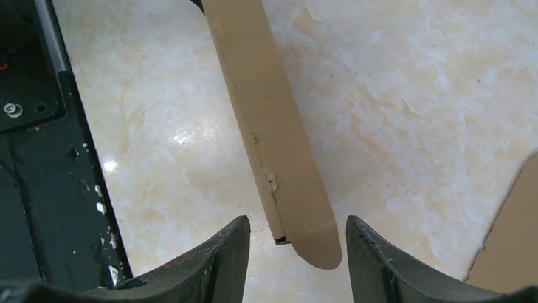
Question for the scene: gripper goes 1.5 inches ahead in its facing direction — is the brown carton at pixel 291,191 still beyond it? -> no
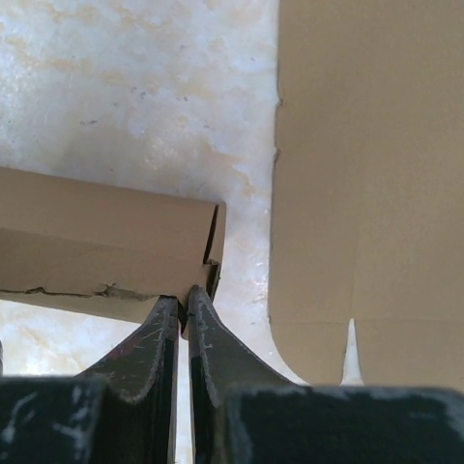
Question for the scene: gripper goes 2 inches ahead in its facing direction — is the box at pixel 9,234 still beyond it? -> no
